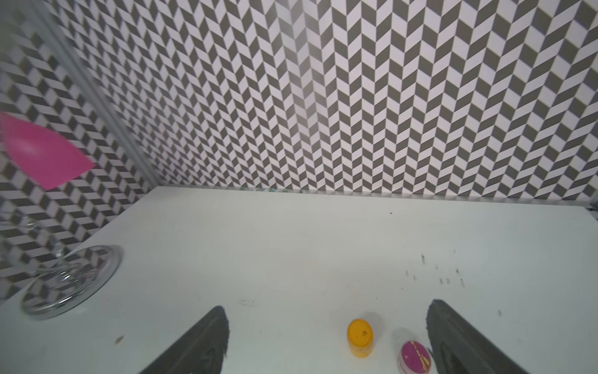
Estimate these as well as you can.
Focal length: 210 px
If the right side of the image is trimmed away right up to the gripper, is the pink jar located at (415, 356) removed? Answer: Yes.
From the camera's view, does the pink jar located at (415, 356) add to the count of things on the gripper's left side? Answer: No.
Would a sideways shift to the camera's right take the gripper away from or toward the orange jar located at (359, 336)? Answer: Toward.
